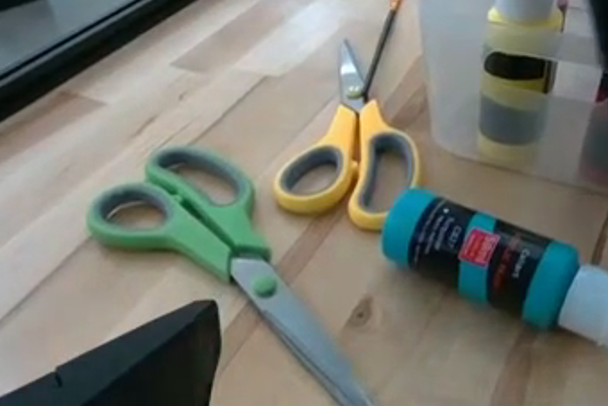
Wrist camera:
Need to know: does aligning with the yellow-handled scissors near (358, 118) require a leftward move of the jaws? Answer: Yes.
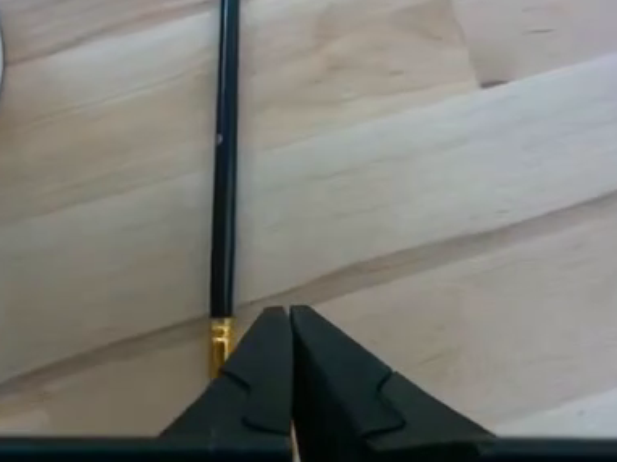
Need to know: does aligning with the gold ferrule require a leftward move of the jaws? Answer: Yes.
